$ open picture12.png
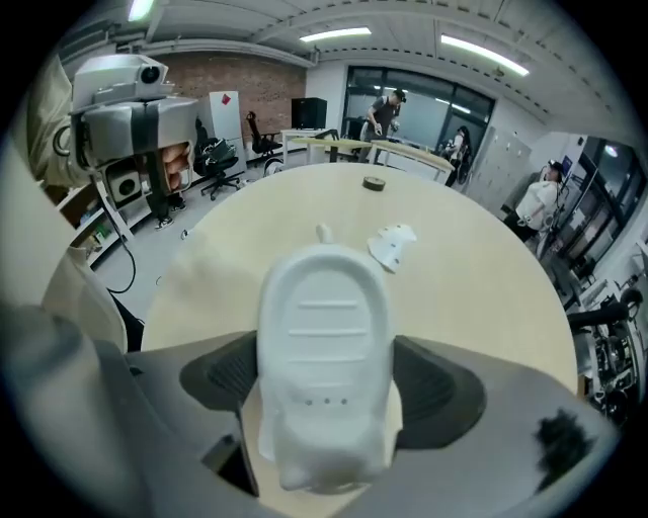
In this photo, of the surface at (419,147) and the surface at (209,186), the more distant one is the surface at (419,147).
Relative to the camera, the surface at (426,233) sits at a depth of 25.9 cm.
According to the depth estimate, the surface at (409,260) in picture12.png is 20.5 cm from the camera.
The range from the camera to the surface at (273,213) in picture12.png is 25.6 cm.
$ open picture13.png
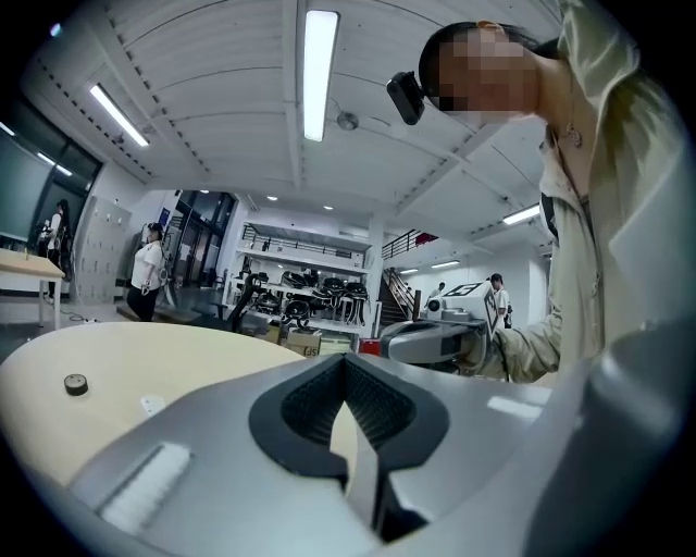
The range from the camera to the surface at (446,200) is 245.6 cm.
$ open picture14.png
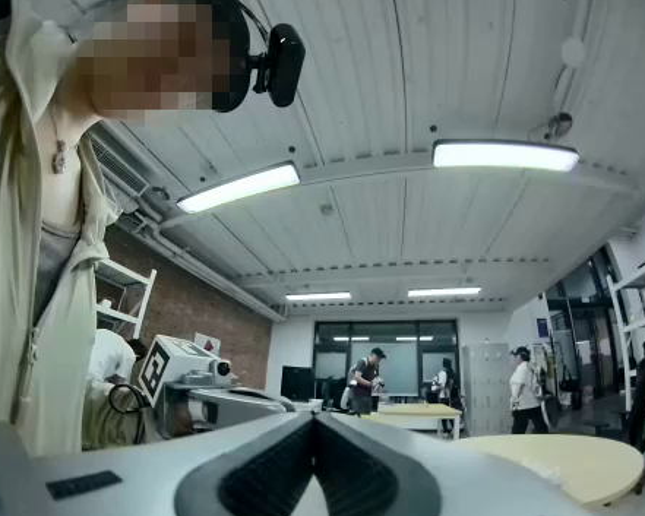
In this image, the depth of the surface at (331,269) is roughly 359.3 cm.
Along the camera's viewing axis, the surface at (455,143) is 130.4 cm out.
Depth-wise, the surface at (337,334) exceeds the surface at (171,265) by 214.8 cm.
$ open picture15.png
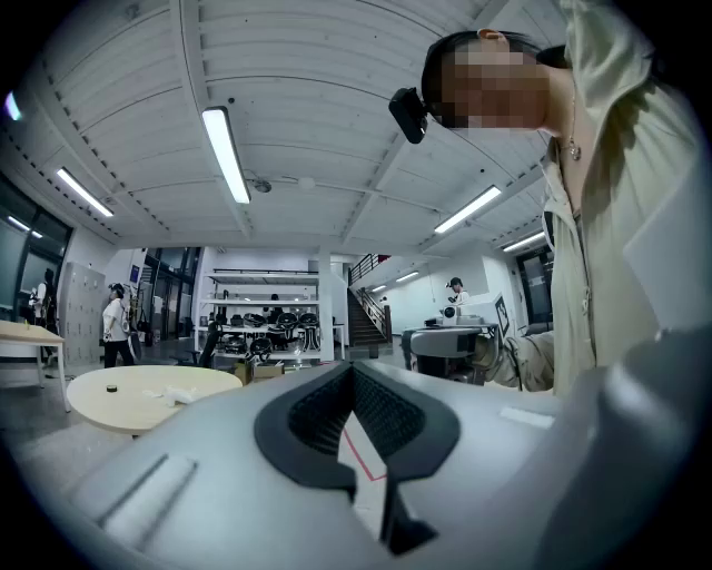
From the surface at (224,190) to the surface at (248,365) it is 235.8 cm.
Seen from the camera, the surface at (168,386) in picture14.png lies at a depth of 18.1 cm.
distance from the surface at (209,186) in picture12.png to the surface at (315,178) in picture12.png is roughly 245.5 cm
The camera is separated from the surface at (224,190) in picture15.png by 163.2 cm.
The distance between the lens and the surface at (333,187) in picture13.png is 275.3 cm.
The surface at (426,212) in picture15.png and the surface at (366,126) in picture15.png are 186.9 cm apart.
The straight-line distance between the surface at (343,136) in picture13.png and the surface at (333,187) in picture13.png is 113.7 cm.
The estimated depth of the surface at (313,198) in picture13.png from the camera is 271.5 cm.
